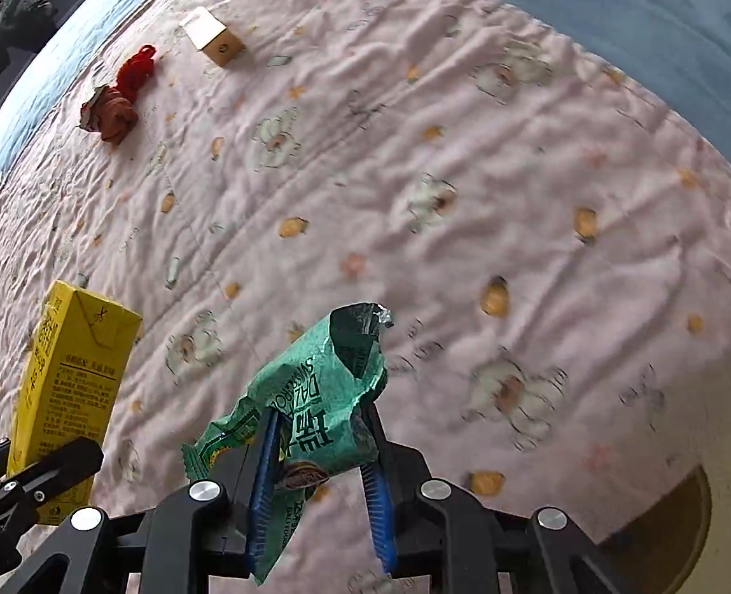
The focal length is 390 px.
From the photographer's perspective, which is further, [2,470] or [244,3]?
[244,3]

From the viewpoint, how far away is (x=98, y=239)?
362 millimetres

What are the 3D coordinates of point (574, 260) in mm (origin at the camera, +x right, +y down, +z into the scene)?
(121, -22, 202)

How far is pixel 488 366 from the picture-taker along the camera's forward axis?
0.679ft

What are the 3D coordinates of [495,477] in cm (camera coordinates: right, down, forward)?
(7.5, 9.8, 19.2)

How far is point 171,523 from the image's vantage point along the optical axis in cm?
5.6

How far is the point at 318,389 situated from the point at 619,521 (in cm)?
21.7

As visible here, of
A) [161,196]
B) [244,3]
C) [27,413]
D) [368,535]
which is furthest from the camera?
[244,3]

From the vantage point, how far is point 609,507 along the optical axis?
6.95 inches

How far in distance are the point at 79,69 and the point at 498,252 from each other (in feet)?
3.113

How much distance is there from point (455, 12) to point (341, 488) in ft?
1.231

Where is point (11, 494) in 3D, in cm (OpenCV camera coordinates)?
(-13.6, 7.7, 9.0)

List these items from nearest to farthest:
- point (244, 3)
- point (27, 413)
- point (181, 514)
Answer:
point (181, 514) < point (27, 413) < point (244, 3)

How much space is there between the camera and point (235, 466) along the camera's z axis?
8.1 cm

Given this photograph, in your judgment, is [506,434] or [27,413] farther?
[506,434]

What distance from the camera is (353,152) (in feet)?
0.877

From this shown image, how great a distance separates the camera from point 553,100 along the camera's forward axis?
0.225 m

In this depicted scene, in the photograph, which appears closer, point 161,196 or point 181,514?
point 181,514

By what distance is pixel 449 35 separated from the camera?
0.262 metres

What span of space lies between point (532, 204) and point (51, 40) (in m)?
1.763

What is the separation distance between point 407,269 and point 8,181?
0.917 meters

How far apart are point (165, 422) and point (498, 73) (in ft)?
1.219

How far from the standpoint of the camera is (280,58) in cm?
31.9
